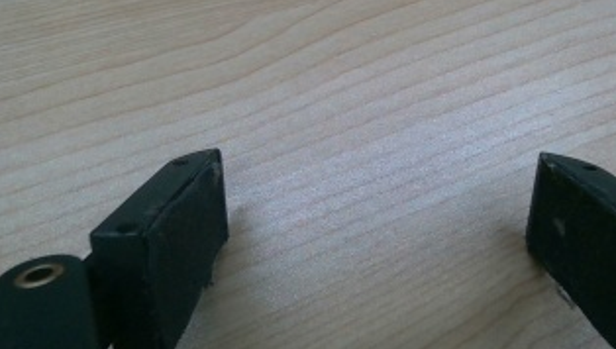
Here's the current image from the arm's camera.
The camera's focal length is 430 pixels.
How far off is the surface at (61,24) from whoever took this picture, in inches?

approx. 5.7in

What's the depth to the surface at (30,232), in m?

approx. 0.116m

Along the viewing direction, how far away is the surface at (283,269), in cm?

approx. 11.0cm

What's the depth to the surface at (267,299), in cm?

approx. 10.7cm

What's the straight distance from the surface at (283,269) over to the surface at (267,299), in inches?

approx. 0.3in

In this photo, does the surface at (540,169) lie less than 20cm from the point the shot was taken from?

yes

